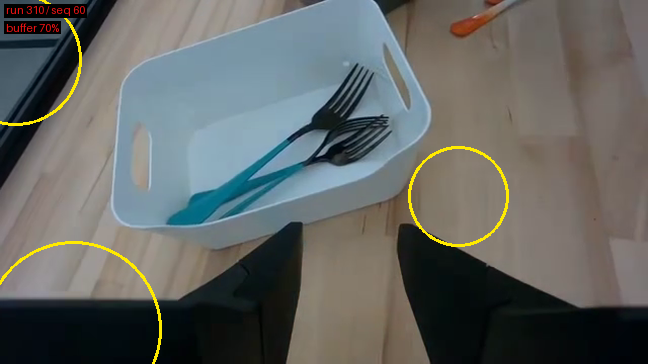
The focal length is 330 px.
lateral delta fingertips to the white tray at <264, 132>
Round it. left 7 centimeters
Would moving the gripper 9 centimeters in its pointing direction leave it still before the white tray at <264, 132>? yes
